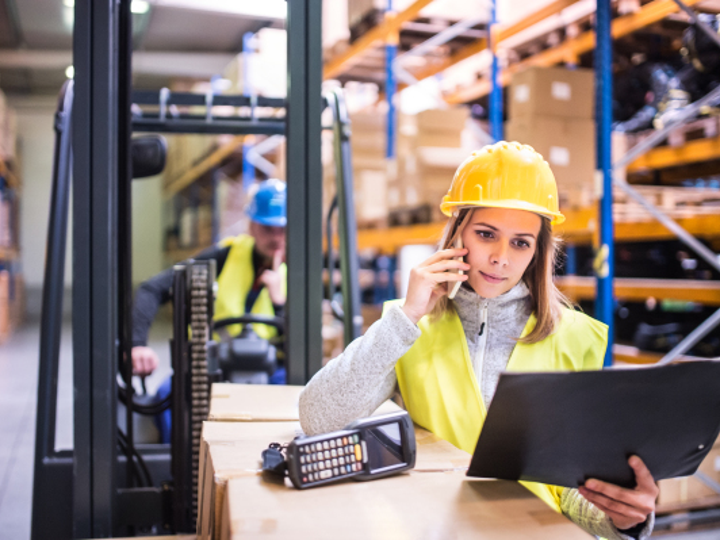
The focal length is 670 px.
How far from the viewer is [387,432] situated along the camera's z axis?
133 centimetres

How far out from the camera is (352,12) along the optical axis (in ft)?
21.4

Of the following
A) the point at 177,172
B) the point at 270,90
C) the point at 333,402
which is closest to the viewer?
the point at 333,402

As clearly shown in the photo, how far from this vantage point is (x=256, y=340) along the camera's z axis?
9.45 feet

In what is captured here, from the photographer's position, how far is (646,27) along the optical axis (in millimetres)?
5093

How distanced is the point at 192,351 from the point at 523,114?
3.35 m

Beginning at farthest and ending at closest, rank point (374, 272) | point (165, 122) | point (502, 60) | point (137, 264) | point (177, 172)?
point (137, 264), point (177, 172), point (374, 272), point (502, 60), point (165, 122)

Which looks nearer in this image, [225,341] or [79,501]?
[79,501]

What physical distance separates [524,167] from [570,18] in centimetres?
397

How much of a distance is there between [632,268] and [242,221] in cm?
628

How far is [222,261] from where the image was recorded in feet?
12.0

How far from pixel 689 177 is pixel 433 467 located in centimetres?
490

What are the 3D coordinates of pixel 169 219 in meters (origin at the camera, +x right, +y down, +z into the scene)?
(-5.18, -1.36, 18.29)

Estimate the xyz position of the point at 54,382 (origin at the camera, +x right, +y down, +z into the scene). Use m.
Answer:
(-1.11, 0.41, 2.44)

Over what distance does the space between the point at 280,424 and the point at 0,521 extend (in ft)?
9.30

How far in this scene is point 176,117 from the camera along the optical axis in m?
3.03

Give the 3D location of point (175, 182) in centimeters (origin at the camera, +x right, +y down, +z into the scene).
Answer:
(-418, -199, 1520)

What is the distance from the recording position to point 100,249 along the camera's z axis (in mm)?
1817

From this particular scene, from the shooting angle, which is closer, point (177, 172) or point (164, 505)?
point (164, 505)

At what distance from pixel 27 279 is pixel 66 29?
6.91m

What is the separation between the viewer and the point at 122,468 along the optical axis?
2521 mm

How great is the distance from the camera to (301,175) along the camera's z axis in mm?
2133
